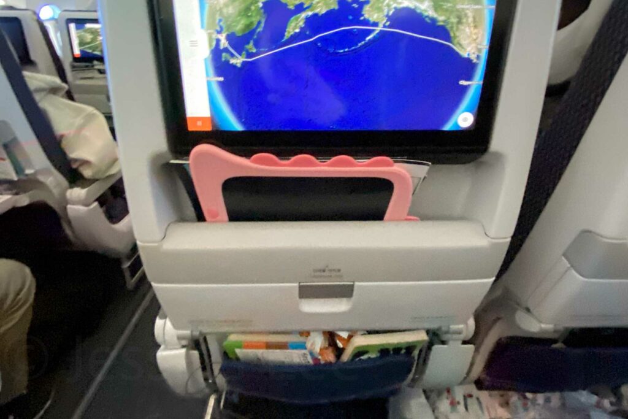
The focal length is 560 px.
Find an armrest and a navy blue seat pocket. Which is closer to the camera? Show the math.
Armrest: at (90, 190), depth ≈ 125.0 cm
Navy blue seat pocket: at (320, 380), depth ≈ 74.7 cm
Depths: 74.7 < 125.0
Closer: navy blue seat pocket
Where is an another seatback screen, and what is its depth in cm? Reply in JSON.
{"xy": [85, 40], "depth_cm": 219.5}
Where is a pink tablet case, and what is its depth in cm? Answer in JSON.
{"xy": [297, 166], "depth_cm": 62.2}
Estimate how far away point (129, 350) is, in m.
1.280
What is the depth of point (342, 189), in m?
0.660
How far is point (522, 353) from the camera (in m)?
0.819
